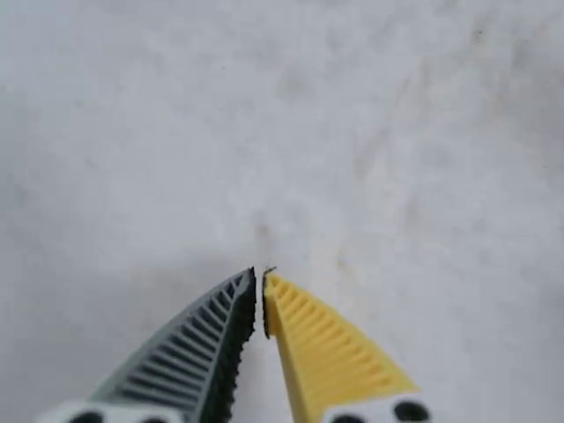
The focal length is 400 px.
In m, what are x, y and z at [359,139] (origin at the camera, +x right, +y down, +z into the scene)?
(0.031, -0.029, 0.157)

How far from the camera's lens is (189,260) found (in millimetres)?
151

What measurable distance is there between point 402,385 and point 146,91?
0.467 ft

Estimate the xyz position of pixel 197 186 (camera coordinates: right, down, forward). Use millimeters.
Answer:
(-33, -10, 156)

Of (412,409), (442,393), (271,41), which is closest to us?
(412,409)

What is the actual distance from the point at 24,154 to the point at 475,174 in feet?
0.586

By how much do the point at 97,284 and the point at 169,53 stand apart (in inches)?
3.84

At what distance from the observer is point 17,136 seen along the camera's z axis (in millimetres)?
162

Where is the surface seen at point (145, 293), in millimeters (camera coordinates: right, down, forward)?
(-51, 30, 149)

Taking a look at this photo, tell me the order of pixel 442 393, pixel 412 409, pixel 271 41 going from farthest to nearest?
pixel 271 41, pixel 442 393, pixel 412 409

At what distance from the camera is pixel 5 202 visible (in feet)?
0.517

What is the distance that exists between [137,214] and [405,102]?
115 millimetres

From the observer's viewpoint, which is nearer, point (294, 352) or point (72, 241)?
point (294, 352)

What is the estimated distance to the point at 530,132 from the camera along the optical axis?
0.156 metres

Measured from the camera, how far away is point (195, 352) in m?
0.095

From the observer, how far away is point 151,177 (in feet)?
0.516

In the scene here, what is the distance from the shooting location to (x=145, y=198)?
15.6 centimetres

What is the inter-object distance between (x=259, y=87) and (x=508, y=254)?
0.115m

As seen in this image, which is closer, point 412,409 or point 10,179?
point 412,409

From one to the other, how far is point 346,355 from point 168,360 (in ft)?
0.137

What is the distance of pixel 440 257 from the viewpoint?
0.148 m

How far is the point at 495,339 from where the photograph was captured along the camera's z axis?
143 millimetres

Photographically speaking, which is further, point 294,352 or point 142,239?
point 142,239
